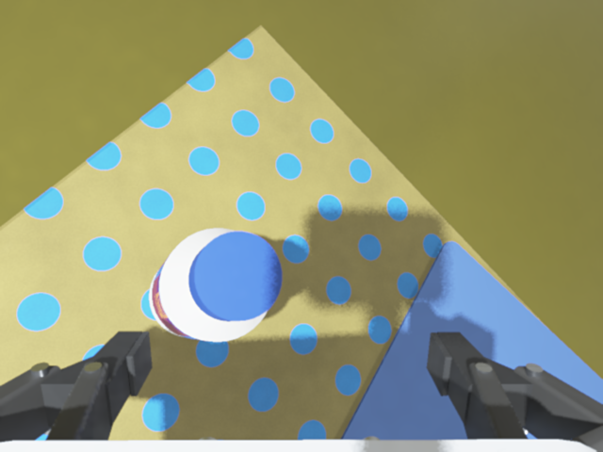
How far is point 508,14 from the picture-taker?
1748mm

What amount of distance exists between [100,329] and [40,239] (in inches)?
2.00

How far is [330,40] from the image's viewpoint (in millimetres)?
1332

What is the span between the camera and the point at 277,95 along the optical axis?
0.880 feet

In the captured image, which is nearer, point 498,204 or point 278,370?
point 278,370

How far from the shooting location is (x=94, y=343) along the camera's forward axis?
198mm

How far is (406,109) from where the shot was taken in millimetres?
1399

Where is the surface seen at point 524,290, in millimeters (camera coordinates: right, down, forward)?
(766, 222, 1436)

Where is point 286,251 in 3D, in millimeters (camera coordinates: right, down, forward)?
(-9, 15, 247)

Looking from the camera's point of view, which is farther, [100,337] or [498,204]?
[498,204]

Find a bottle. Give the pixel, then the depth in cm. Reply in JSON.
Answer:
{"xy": [216, 285], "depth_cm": 13.5}

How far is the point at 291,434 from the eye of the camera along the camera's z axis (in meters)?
0.225

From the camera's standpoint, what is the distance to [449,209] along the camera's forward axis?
137.9 centimetres

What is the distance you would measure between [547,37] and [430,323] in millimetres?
2050

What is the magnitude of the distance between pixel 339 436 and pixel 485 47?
1.771 metres

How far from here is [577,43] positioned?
191.3cm

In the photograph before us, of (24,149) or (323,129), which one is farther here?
(24,149)

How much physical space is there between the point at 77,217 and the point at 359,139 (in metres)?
0.179
